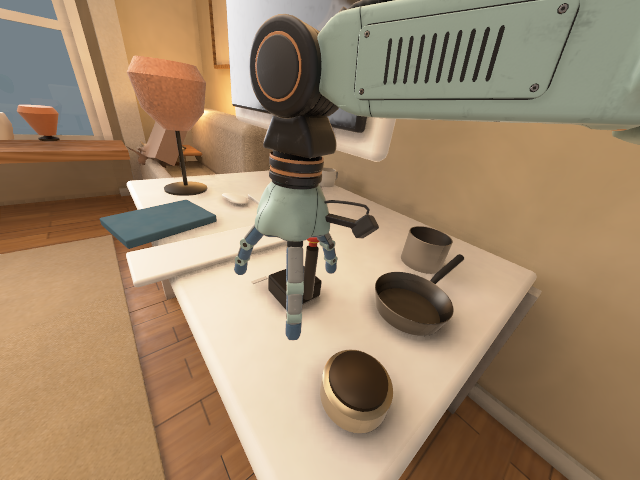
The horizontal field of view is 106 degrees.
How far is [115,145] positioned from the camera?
2.26 meters

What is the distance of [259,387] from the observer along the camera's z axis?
0.40 m

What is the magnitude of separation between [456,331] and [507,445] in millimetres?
960

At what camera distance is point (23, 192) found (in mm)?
2359

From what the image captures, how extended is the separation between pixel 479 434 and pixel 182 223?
58.63 inches

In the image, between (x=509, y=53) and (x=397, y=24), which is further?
(x=397, y=24)

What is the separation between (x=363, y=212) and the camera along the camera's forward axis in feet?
3.74

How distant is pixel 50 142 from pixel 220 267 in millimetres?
2652

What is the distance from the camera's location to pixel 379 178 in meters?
1.33

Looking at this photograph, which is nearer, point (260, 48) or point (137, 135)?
point (260, 48)

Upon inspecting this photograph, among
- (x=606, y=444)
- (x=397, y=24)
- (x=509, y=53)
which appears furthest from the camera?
(x=606, y=444)

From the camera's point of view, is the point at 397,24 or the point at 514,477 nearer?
the point at 397,24

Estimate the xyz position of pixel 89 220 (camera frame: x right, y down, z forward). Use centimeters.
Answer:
(-213.7, -18.1, 225.5)

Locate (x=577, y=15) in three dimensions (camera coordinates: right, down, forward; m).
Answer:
(0.129, -0.113, 0.122)

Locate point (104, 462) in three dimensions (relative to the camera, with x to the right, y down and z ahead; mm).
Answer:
(-745, 769, 841)

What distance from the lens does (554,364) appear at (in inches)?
36.43

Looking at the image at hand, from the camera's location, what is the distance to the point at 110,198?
106.81 inches

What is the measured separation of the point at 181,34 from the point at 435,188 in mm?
3152

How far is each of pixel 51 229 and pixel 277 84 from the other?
2907 millimetres

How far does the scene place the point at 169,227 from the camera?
0.77m

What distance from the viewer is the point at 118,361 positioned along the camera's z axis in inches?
45.08

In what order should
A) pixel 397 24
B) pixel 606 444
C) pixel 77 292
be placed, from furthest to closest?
pixel 77 292 > pixel 606 444 > pixel 397 24

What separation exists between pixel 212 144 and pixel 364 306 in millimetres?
2191
